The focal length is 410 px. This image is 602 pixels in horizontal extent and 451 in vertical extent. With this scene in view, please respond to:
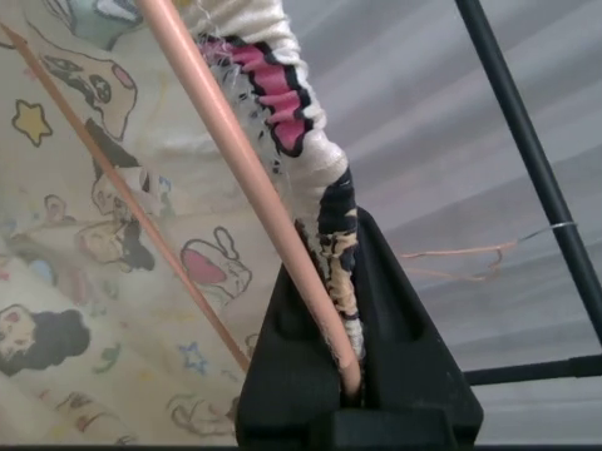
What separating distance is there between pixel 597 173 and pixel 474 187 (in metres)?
0.26

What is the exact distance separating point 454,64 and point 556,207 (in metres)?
0.68

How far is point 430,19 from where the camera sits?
1.05 metres

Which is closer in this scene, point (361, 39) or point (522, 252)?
point (522, 252)

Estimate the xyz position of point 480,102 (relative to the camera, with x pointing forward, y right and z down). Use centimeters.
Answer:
(100.8, 44.3, -30.5)

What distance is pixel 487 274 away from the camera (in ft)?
3.45

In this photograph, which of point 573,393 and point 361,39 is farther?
point 361,39

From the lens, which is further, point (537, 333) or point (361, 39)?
point (361, 39)

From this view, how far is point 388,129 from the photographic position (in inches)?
45.82

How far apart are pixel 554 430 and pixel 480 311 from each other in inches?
13.20

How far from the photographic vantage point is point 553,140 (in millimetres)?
918

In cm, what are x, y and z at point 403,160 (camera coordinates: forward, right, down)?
(115.1, 28.6, -18.2)

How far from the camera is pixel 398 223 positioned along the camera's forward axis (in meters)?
1.19

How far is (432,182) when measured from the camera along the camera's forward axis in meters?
1.11

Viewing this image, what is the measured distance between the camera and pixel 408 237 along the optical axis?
117.3cm

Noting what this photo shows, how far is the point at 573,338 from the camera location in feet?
3.12

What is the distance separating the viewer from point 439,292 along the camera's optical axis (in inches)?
44.76

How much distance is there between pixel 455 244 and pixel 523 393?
1.366ft

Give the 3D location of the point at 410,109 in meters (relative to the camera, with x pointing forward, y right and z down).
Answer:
(1.118, 0.299, -0.317)

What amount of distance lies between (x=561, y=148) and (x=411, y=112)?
37.3cm

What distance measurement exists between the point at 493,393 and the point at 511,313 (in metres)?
0.24
